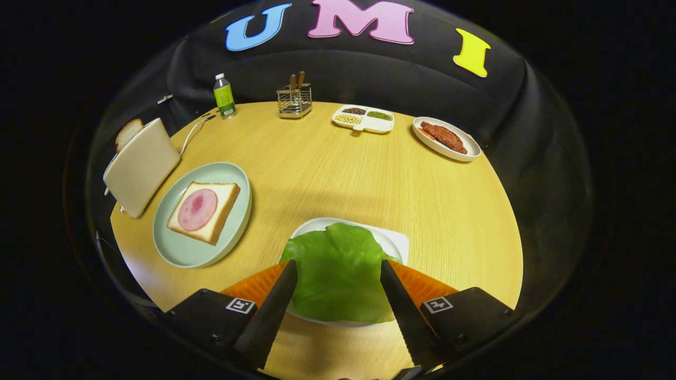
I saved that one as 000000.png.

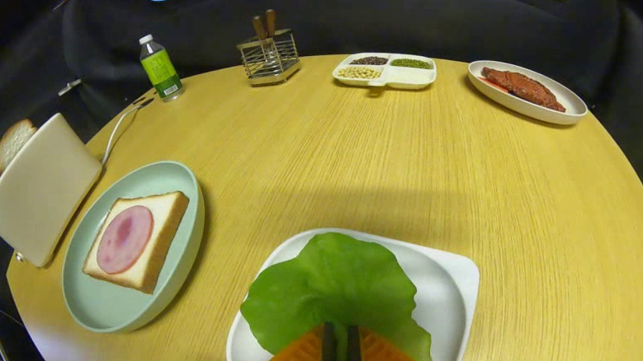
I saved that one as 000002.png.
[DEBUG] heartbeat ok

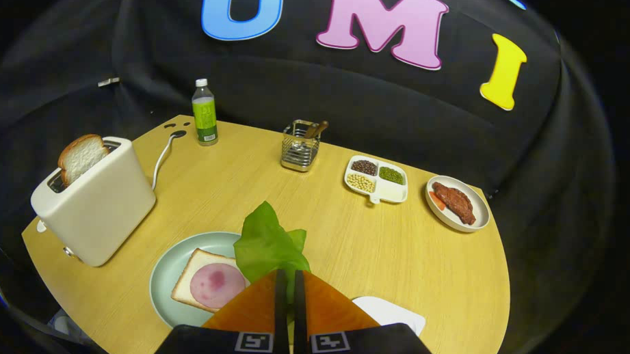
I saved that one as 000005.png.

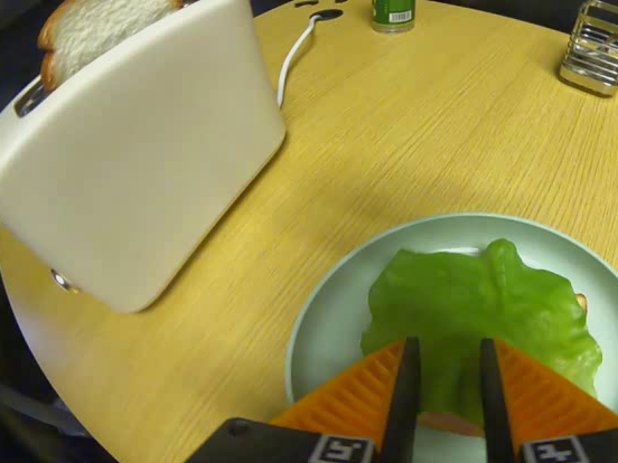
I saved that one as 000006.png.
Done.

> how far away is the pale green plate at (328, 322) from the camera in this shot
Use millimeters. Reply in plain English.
203mm or so.
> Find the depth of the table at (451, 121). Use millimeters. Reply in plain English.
Its depth is about 301mm.
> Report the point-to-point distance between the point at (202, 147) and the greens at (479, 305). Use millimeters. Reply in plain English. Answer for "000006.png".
Somewhere around 200mm.
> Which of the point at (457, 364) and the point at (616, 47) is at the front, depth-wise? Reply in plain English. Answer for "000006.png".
The point at (457, 364) is nearer.
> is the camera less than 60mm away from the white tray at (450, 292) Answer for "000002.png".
No
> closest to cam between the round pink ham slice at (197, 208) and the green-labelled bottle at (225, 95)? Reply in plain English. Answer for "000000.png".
That's the round pink ham slice.
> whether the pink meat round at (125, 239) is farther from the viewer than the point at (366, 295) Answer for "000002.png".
Yes
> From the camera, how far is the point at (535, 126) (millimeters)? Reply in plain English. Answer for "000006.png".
275mm.
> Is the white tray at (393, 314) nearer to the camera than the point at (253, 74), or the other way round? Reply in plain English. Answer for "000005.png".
The nearer one is the white tray at (393, 314).
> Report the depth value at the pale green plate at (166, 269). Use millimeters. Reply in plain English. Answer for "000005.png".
The pale green plate at (166, 269) sits about 250mm away.
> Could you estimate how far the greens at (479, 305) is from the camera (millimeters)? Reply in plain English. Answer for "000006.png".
About 154mm from the camera.
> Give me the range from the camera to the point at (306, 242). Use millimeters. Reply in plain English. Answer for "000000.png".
Close to 160mm.
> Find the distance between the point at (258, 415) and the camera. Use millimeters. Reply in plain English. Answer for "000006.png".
Somewhere near 195mm.
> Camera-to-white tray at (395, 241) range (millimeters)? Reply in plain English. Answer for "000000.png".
Approximately 183mm.
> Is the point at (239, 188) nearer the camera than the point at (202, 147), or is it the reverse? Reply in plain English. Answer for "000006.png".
It's the point at (202, 147).
